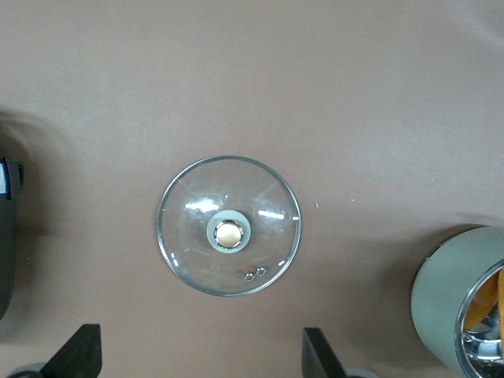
end effector lateral offset to the lid at (x=230, y=220): Right: 2 cm.
viewer distance to the lid at (x=230, y=220): 53 cm.
in-hand camera vertical offset from the tool axis to the lid at (x=230, y=220): Up: 2 cm.
